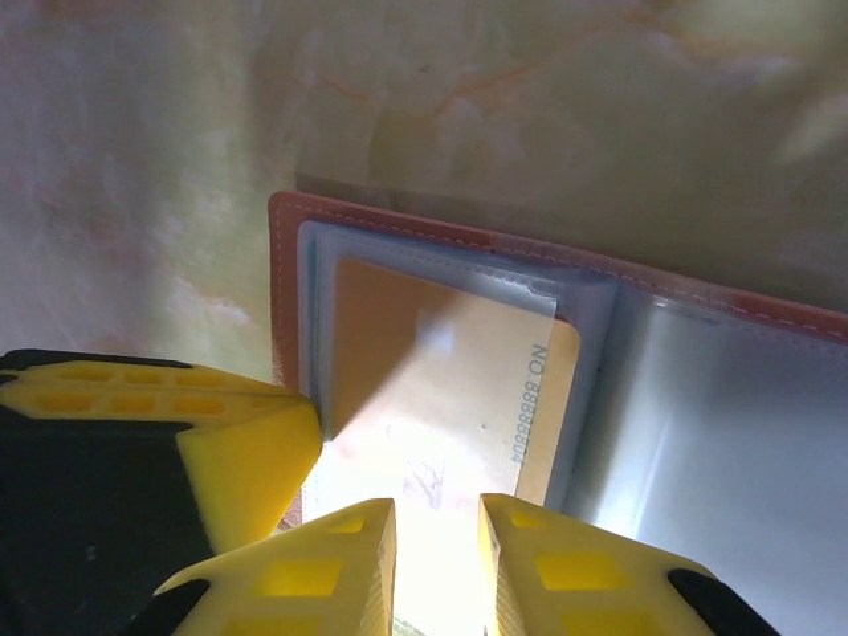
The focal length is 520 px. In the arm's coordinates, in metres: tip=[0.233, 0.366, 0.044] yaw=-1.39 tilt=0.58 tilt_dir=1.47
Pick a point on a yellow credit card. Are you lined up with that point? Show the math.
Yellow credit card: at (451, 384)
Where the gripper would land: (479, 475)
Gap right in the picture ≈ -0.007 m
Gap up in the picture ≈ 0.019 m
Picture right, in the arm's axes = (cos(yaw), sin(yaw)) = (cos(-1.39), sin(-1.39)) = (0.180, -0.984)
Picture up, in the arm's axes = (-sin(yaw), cos(yaw)) = (0.984, 0.180)
Move = gap right × picture right + gap up × picture up = -0.007 × (0.180, -0.984) + 0.019 × (0.984, 0.180) = (0.017, 0.010) m
Goal = tip + move = (0.233, 0.366) + (0.017, 0.010) = (0.250, 0.376) m
Length of the move = √(0.017² + 0.010²) = 0.01972 m
Lined up (within 0.02 m)? 0.01972 < 0.02, so yes
